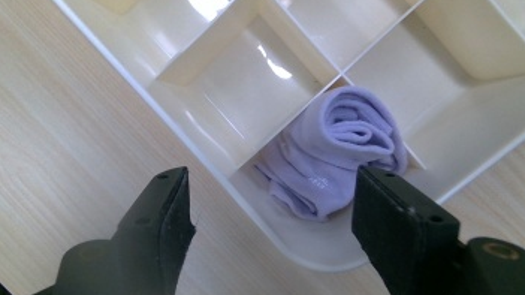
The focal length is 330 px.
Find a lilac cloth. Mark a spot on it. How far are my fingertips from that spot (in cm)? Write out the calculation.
Where the fingertips would meet: at (268, 189), depth ≈ 11.2 cm
Lilac cloth: at (341, 137), depth ≈ 12.5 cm
Forward = object depth − fingertip depth = 12.5 − 11.2 = 1.3 cm
Right of the fingertips ≈ 2.9 cm
Down from the fingertips ≈ -1.9 cm
Straight-line distance = √(forward² + right² + down²) = √(1.3² + 2.9² + (-1.9)²) = 3.7 cm
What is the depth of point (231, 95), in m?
0.194
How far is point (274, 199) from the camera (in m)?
0.174
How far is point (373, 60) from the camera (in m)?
0.184
